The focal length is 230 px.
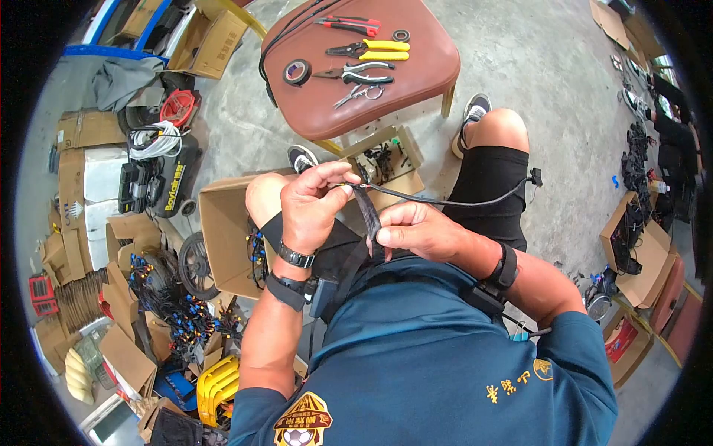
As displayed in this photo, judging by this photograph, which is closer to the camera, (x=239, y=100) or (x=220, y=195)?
(x=220, y=195)

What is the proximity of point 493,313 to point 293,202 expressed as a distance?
321mm

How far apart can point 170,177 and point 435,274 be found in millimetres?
1242

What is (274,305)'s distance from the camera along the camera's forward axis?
0.956 ft

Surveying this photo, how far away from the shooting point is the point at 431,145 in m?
0.776

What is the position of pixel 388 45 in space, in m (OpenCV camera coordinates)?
(0.049, -0.341, 0.326)

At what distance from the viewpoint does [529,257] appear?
0.261m

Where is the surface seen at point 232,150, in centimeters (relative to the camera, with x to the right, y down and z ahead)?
(-65.5, -38.3, 97.1)

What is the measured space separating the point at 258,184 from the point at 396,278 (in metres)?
0.318

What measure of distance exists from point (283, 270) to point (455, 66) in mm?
457

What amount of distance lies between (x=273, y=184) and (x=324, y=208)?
8.31 inches

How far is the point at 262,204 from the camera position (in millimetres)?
417

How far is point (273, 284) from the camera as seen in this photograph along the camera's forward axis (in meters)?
0.289

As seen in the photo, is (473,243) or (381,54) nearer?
(473,243)

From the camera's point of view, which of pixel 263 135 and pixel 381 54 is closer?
pixel 381 54

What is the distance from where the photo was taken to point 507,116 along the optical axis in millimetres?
297

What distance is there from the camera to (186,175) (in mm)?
952

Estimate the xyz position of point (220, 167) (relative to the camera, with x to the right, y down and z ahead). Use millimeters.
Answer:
(-747, -313, 1000)

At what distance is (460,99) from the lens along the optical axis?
2.320 feet

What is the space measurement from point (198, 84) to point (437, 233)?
1.533m

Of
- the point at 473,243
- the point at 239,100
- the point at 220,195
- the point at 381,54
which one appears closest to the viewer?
the point at 473,243

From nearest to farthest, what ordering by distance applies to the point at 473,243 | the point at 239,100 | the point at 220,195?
the point at 473,243, the point at 220,195, the point at 239,100

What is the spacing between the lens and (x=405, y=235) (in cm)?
26.1
